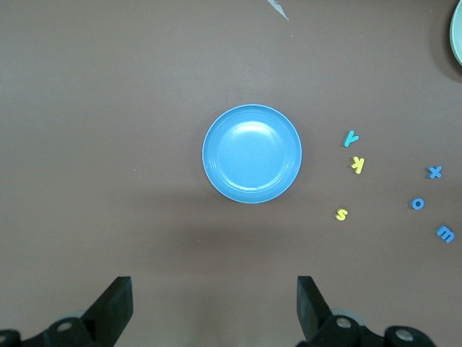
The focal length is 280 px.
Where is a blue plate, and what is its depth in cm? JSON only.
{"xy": [253, 146], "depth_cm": 57.1}
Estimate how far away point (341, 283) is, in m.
0.627
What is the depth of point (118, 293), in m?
0.133
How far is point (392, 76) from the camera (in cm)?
55.8
